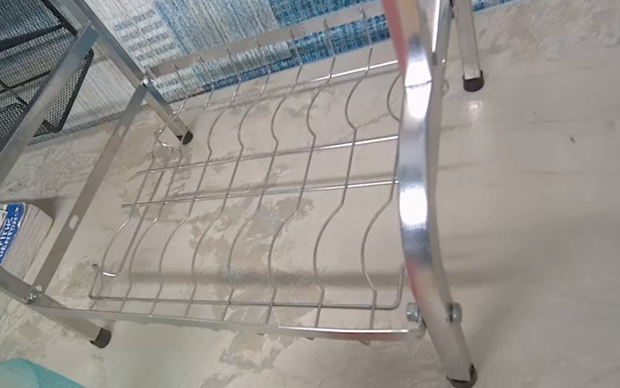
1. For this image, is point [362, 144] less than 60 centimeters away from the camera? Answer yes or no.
yes
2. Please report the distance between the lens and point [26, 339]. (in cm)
42.5 centimeters
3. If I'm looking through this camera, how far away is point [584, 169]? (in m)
0.300 meters
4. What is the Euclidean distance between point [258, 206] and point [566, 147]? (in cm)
24.4 centimeters
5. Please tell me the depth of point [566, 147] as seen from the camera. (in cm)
31.5 centimeters
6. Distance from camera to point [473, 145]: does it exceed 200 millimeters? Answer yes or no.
yes
